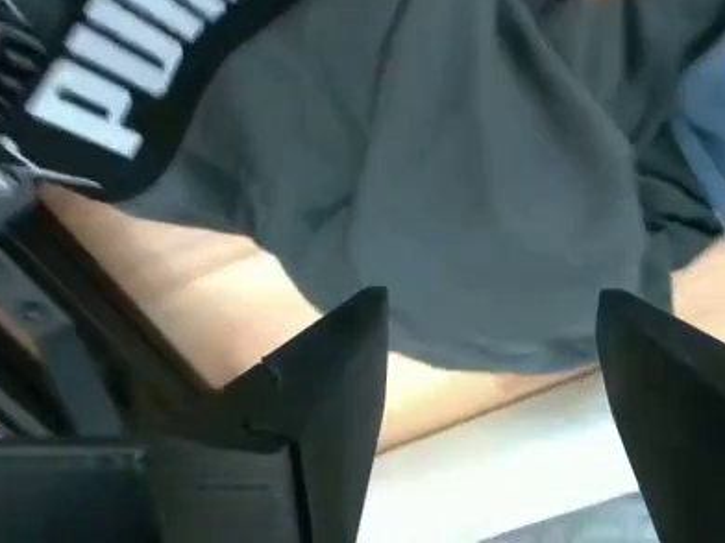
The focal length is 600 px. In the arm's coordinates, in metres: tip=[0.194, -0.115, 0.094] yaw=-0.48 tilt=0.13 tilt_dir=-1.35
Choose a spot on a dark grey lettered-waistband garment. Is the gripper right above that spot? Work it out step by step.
Dark grey lettered-waistband garment: at (450, 156)
Spot straight below the gripper: (458, 203)
Gap right in the picture ~ -0.002 m
Gap up in the picture ~ 0.012 m
Picture right, in the arm's axes = (cos(yaw), sin(yaw)) = (cos(-0.48), sin(-0.48)) = (0.887, -0.462)
Picture up, in the arm's axes = (-sin(yaw), cos(yaw)) = (0.462, 0.887)
Move = gap right * picture right + gap up * picture up = -0.002 * (0.887, -0.462) + 0.012 * (0.462, 0.887) = (0.004, 0.012) m
Target = tip + move = (0.194, -0.115) + (0.004, 0.012) = (0.198, -0.103) m
Distance to move = sqrt(0.004**2 + 0.012**2) = 0.013 m
Lined up (within 0.02 m)? 0.013 < 0.02, so yes
